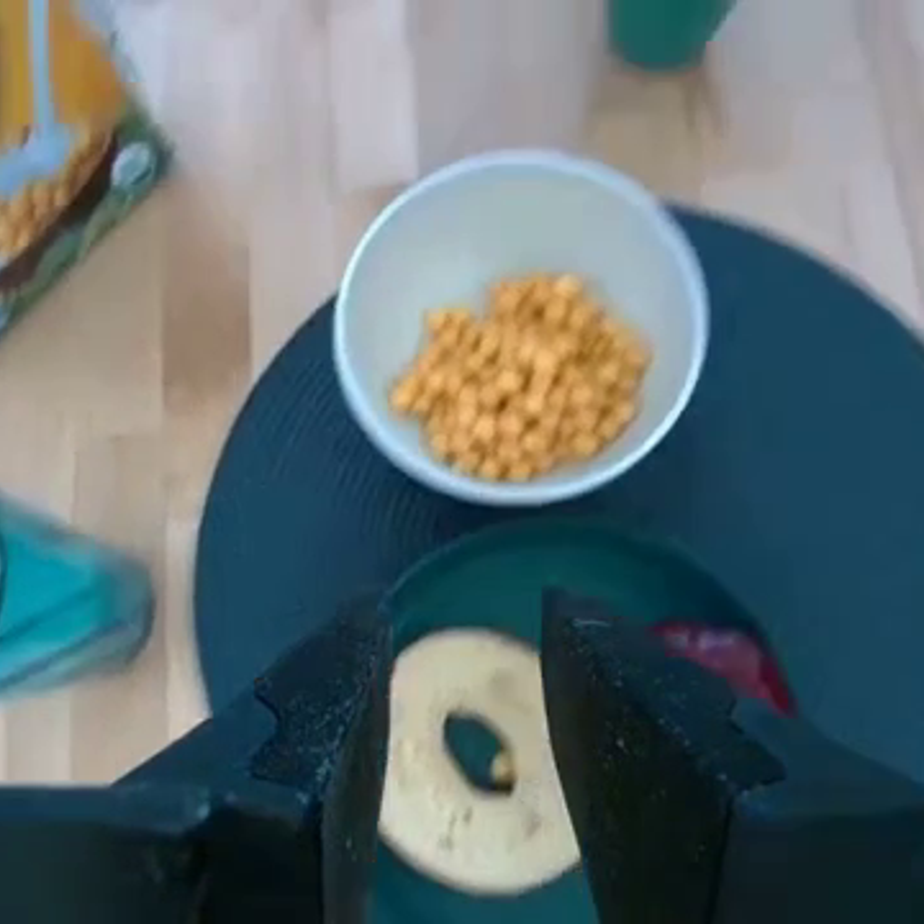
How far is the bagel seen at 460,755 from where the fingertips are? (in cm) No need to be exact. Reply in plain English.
Estimated at 27cm.

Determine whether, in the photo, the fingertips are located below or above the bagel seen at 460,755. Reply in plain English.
The fingertips appear above the bagel seen at 460,755 in the photo.

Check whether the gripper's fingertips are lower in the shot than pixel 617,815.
No.

